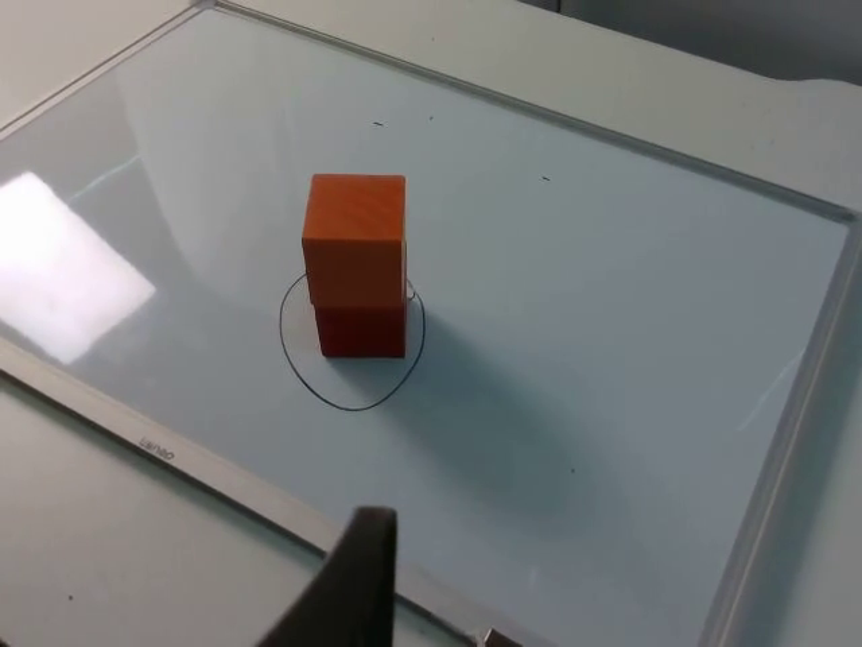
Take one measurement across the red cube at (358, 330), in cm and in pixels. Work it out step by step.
Physical size ≈ 4.8 cm
Opposite edges: (318, 330), (404, 330)
Apparent size = 404 - 318 = 86 px
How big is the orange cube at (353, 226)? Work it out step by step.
Physical size ≈ 6.7 cm
Opposite edges: (353, 175), (353, 306)
Apparent size = 306 - 175 = 131 px
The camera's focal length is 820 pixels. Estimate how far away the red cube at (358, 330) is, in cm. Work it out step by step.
Depth = focal length · physical size / apparent size = 820 · 4.8 / 86 = 45.8 cm
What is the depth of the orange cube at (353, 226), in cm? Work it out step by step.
Depth = focal length · physical size / apparent size = 820 · 6.7 / 131 = 41.9 cm
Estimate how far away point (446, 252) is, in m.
0.53
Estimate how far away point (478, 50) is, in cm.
71.0
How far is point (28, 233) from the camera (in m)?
0.54
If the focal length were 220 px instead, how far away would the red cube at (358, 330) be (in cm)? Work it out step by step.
Depth = focal length · physical size / apparent size = 220 · 4.8 / 86 = 12.3 cm
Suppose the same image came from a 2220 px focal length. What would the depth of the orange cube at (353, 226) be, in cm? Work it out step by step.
Depth = focal length · physical size / apparent size = 2220 · 6.7 / 131 = 113.5 cm
